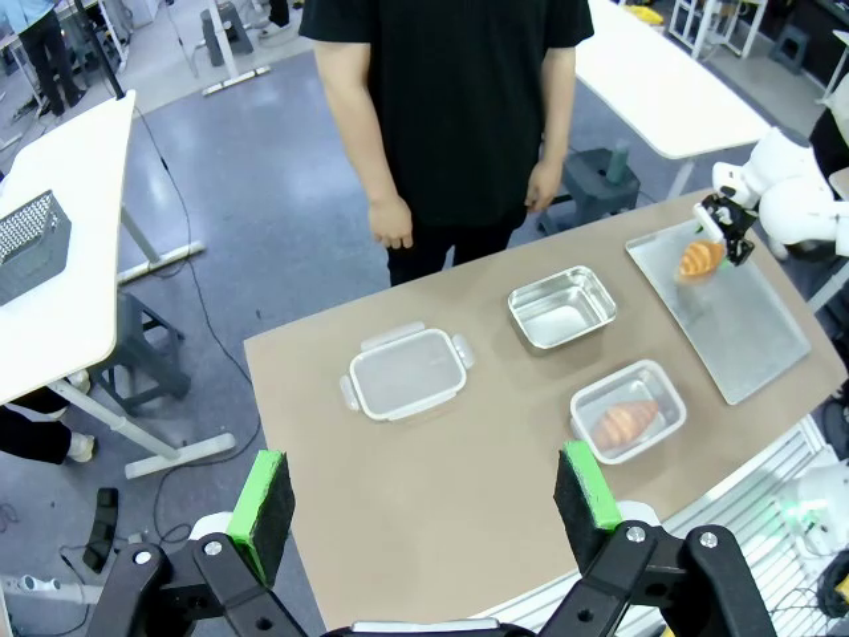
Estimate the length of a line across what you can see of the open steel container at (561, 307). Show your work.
Physical span ≈ 18.4 cm
Edges: (518, 326), (606, 288)
Span in pixels = √((606 - 518)² + (326 - 288)²) = 96 px
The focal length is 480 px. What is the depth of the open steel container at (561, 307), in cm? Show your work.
Depth = focal length · physical span / span in pixels = 480 · 18.4 / 96 = 92.0 cm
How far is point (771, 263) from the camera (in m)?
0.948
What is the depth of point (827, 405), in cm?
163.8
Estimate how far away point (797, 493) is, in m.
0.788
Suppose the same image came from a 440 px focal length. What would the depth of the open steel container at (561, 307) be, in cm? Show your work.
Depth = focal length · physical span / span in pixels = 440 · 18.4 / 96 = 84.3 cm
